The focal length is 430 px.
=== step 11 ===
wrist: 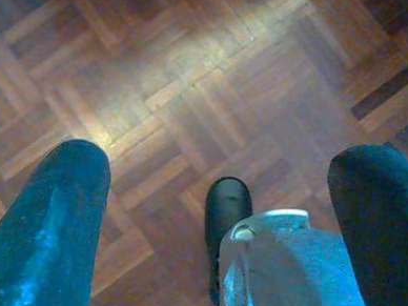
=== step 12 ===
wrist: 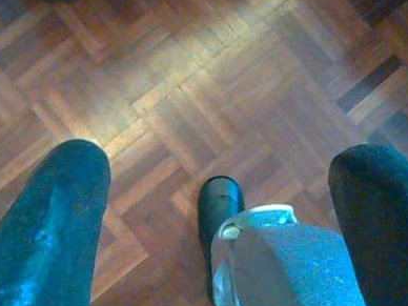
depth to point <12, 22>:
66.0 cm.
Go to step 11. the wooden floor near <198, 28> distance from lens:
66.2 cm.
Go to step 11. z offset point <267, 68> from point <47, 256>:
60.3 cm.
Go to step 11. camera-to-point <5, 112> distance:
64.9 cm.
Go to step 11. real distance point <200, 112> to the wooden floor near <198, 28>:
13.4 cm.
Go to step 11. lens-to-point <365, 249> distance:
8.7 cm.
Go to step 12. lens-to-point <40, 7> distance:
66.2 cm.
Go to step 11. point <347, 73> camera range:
66.7 cm.
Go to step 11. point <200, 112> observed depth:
65.4 cm.
